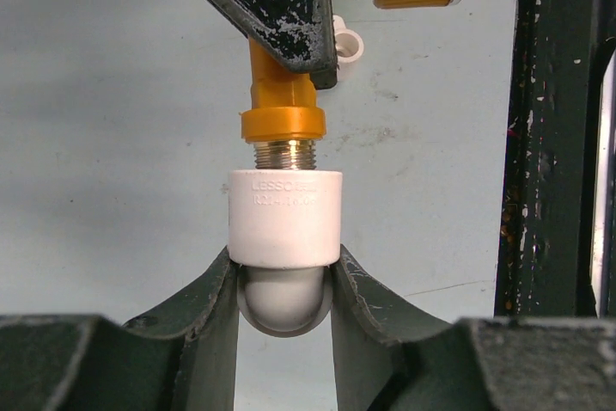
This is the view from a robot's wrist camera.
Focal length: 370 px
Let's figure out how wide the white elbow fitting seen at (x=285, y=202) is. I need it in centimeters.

3.5cm, roughly.

